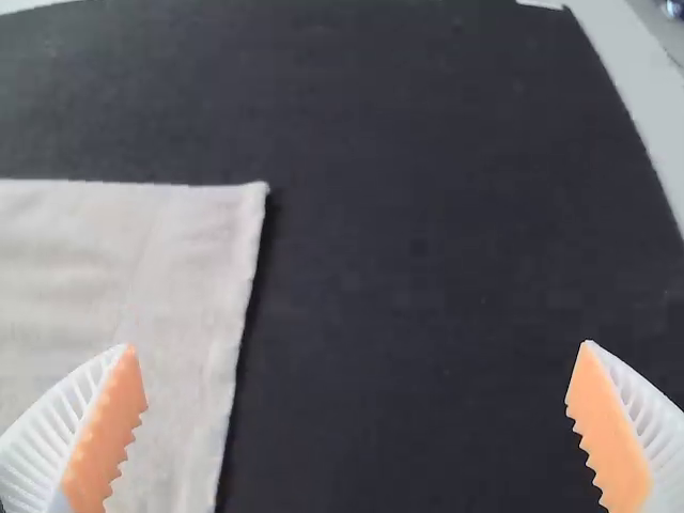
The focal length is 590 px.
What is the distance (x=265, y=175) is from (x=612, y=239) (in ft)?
0.845

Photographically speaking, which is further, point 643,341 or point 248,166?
point 248,166

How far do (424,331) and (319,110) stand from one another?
0.731ft

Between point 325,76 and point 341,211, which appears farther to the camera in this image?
point 325,76

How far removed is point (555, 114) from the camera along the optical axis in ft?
1.564

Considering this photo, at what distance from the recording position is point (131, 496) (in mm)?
273

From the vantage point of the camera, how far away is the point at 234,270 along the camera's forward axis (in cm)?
36.3

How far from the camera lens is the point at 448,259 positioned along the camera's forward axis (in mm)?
374

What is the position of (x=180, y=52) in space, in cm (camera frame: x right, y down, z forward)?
(-17.2, -21.9, 53.8)

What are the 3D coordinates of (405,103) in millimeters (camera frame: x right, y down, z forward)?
(47, -140, 478)

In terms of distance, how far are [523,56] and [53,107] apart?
18.59 inches

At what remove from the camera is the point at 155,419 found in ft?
0.987

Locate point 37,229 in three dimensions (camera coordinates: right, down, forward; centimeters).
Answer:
(-23.4, -3.0, 38.3)

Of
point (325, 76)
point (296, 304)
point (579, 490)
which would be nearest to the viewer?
point (579, 490)

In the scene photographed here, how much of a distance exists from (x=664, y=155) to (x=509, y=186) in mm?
181

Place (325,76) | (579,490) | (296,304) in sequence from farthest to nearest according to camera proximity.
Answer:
(325,76), (296,304), (579,490)

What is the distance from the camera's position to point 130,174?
425 millimetres

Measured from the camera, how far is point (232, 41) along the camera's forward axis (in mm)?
548

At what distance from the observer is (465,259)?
37.4cm

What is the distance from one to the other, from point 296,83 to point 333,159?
109mm

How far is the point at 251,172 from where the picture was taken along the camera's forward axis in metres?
0.424

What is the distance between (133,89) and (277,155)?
0.185 meters

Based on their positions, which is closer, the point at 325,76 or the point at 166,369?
the point at 166,369
